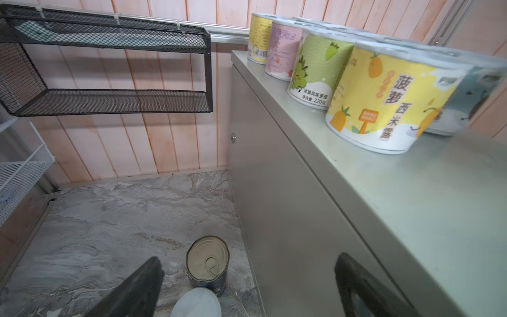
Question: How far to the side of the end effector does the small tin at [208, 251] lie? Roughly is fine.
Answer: Left: 7 centimeters.

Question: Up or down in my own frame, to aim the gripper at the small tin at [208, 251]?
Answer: Down.

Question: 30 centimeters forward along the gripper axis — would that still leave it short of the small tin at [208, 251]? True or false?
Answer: False.

